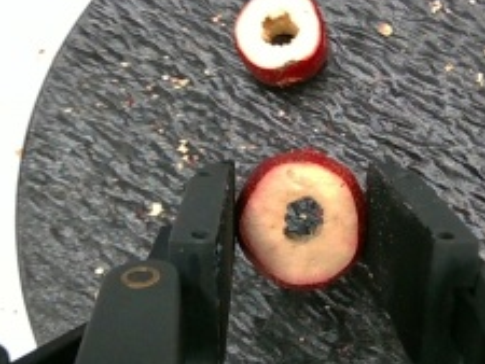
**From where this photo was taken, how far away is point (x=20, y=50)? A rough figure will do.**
8 inches.

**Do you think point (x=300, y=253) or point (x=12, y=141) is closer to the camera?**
Point (x=300, y=253).

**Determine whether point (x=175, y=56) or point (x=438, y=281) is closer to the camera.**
Point (x=438, y=281).

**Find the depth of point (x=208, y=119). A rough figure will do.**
6 inches.

